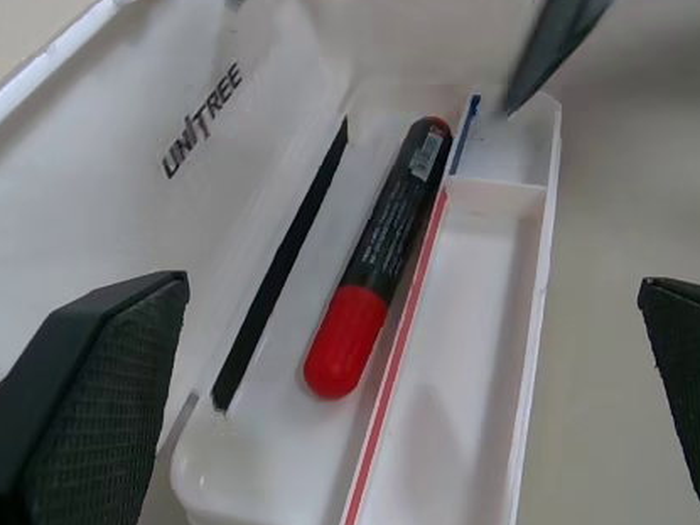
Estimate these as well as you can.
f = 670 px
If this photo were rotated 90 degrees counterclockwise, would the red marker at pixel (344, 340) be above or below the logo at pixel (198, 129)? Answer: above
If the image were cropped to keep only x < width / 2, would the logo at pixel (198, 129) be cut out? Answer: no
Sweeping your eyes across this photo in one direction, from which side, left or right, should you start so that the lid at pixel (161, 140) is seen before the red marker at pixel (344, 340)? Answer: left
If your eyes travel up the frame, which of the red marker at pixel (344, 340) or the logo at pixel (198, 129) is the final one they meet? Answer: the logo
